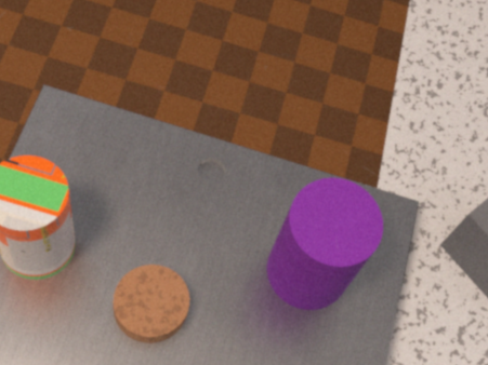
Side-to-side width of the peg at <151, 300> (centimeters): 3.2 cm
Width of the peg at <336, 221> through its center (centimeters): 3.8 cm
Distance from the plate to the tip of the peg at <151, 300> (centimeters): 1.0 cm
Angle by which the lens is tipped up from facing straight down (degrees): 26 degrees
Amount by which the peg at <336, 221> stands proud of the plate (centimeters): 5.9 cm
